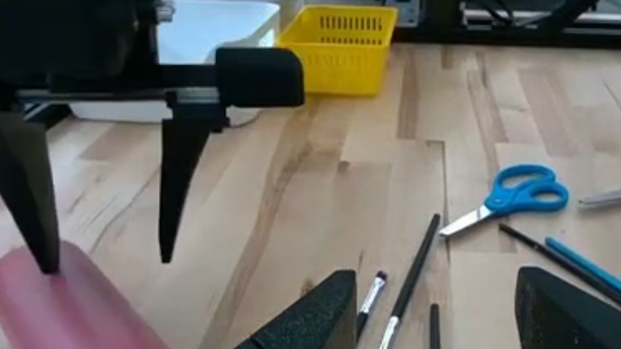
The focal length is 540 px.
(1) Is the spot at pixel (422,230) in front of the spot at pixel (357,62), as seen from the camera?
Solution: yes
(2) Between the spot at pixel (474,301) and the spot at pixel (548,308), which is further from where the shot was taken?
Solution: the spot at pixel (474,301)
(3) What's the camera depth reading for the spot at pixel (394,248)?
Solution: 0.347 m
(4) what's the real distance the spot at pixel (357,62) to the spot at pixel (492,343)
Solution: 0.344 m
